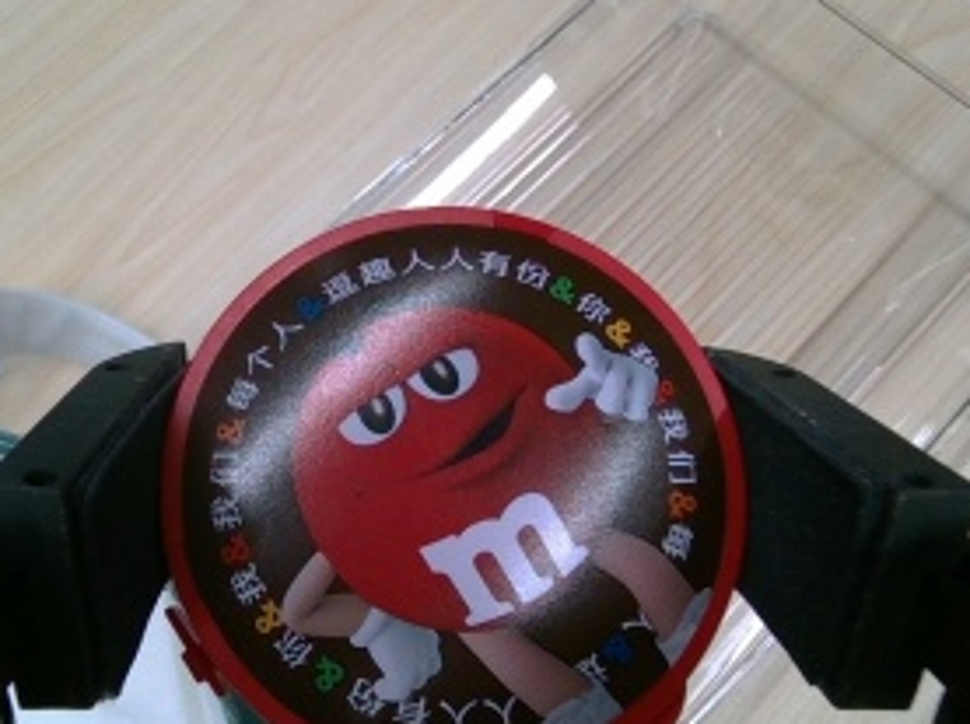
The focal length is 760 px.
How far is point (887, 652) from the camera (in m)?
0.072
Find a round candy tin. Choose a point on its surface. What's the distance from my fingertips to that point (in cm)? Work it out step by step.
Where the fingertips would meet: at (460, 412), depth ≈ 11.2 cm
Round candy tin: at (456, 463), depth ≈ 7.9 cm
Forward = object depth - fingertip depth = 7.9 - 11.2 = -3.3 cm
Right of the fingertips ≈ -0.3 cm
Down from the fingertips ≈ 0.5 cm
Distance = √(forward² + right² + down²) = √((-3.3)² + (-0.3)² + 0.5²) = 3.4 cm
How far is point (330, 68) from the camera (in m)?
0.321
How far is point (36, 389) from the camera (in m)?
0.292
